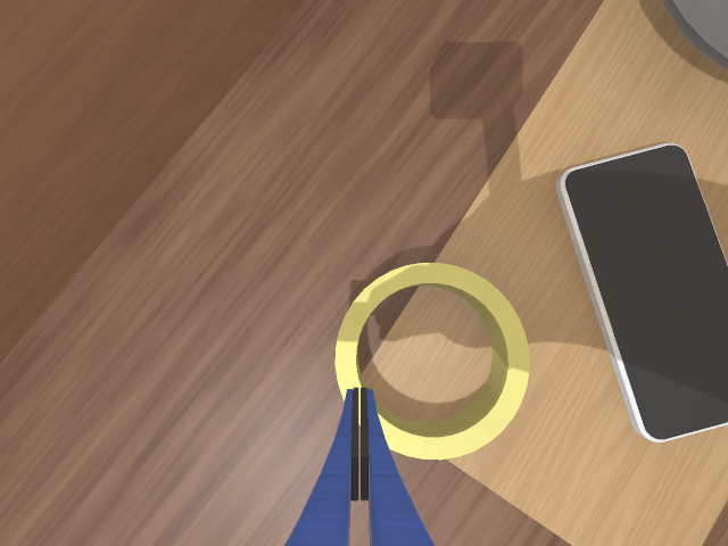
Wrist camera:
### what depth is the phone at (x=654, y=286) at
I'd say 198 mm.

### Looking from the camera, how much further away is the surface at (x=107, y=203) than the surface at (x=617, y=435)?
The surface at (x=107, y=203) is farther by 219 mm.

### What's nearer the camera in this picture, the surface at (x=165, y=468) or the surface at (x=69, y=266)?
Looks like the surface at (x=165, y=468).

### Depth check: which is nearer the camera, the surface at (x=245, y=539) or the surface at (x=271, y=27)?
The surface at (x=245, y=539) is in front.

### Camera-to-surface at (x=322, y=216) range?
Depth: 215 mm.

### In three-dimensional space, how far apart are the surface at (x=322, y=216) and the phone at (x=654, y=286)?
I'd say 189 mm.

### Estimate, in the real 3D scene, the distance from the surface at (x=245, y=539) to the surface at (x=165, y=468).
Around 59 mm.

